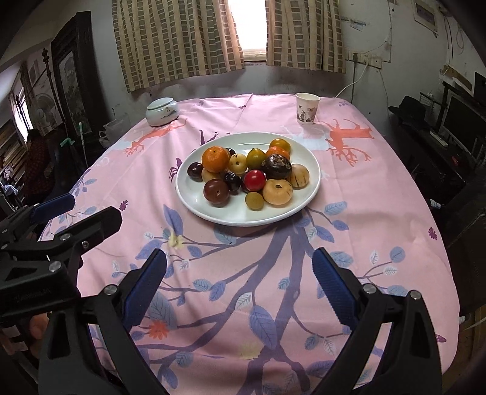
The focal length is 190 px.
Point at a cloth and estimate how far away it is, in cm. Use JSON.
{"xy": [203, 51], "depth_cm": 82.1}
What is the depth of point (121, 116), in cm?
98.2
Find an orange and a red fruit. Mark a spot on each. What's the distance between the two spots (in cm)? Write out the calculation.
Orange: pixel (215, 159), depth ~ 29.1 cm
Red fruit: pixel (254, 180), depth ~ 27.5 cm
Gap across the image ~ 7.0 cm
Depth gap = 29.1 - 27.5 = 1.6 cm
Distance = sqrt(gap across the image**2 + depth gap**2) = sqrt(7.0**2 + 1.6**2) = 7.2 cm
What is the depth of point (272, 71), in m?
0.975
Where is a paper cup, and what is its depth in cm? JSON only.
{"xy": [307, 102], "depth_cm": 43.4}
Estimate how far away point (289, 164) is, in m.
0.284
